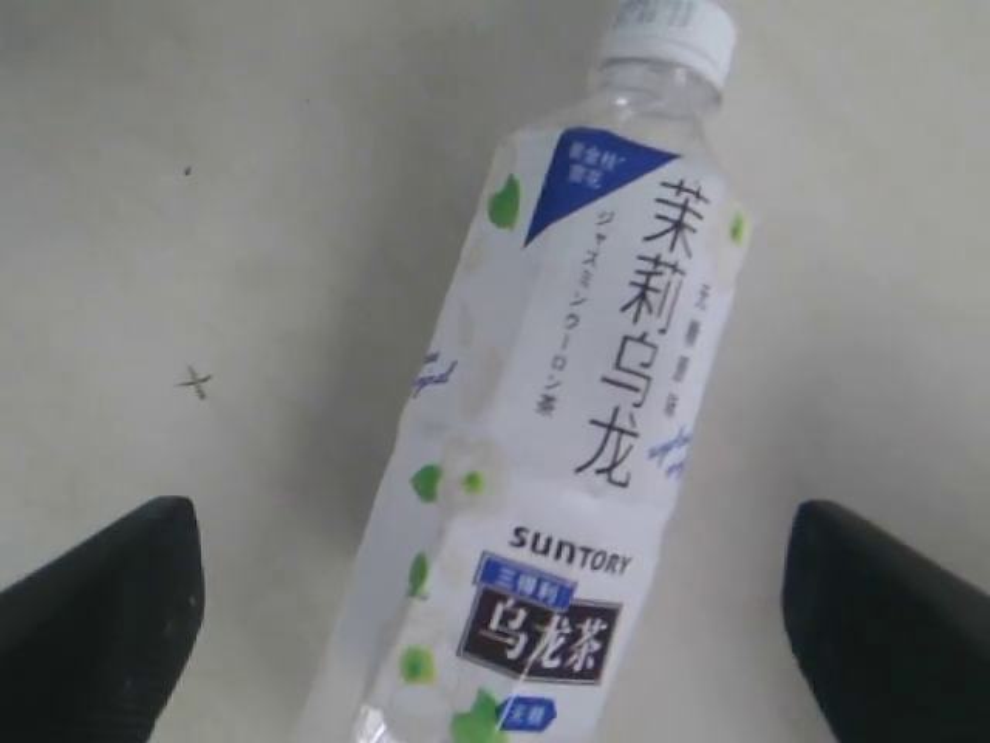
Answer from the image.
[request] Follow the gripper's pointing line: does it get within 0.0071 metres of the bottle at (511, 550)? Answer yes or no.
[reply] No
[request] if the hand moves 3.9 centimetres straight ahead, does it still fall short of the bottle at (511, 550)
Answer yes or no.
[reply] No
